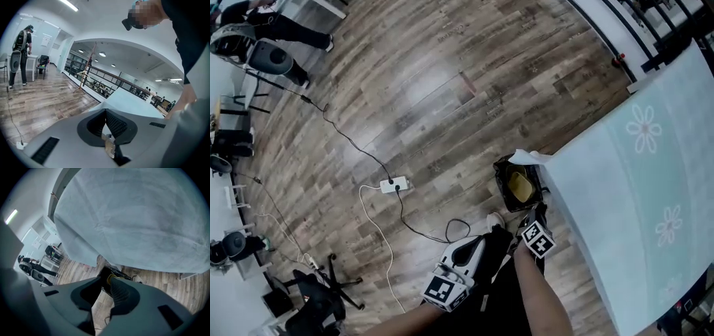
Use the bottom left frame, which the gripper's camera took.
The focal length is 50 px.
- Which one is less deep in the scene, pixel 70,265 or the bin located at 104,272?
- the bin located at 104,272
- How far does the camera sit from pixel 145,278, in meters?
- about 0.477 m
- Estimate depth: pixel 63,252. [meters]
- about 2.147 m
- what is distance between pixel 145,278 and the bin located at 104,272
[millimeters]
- about 514 mm
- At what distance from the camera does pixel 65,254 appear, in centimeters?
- about 180.8 cm
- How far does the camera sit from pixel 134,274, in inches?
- about 22.1 in
